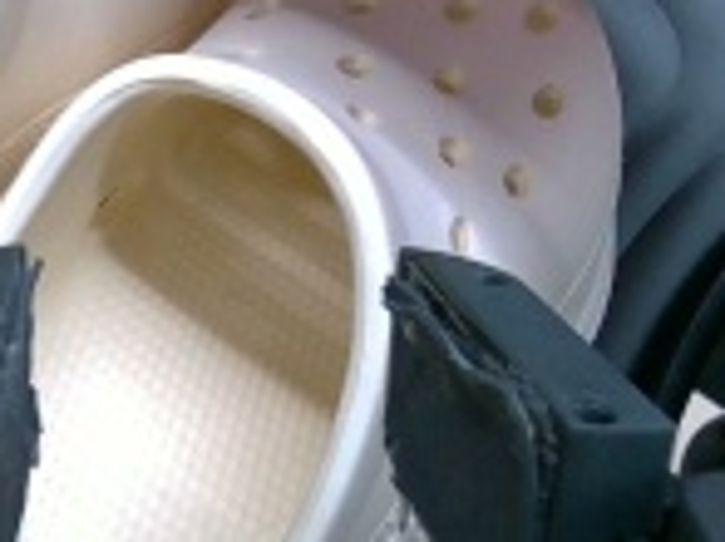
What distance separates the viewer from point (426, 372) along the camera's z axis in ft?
0.323

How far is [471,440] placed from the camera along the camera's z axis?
0.295ft

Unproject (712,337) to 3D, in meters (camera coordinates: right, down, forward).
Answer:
(0.087, 0.017, 0.302)

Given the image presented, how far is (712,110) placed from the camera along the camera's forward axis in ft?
1.066

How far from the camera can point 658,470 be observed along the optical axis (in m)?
0.079

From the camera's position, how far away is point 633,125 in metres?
0.319

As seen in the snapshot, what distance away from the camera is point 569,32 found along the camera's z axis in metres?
0.243

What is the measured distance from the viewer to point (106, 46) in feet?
0.687

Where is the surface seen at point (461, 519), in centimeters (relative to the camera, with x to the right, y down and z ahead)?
(0.7, 2.0, 9.2)

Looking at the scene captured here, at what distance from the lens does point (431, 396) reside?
9.8 cm

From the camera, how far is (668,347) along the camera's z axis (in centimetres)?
29.8
